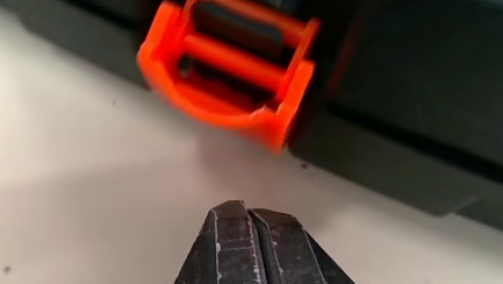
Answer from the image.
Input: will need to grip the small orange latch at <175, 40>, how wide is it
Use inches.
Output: 1.1 in.
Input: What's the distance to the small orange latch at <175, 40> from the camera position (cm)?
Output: 7.9 cm.
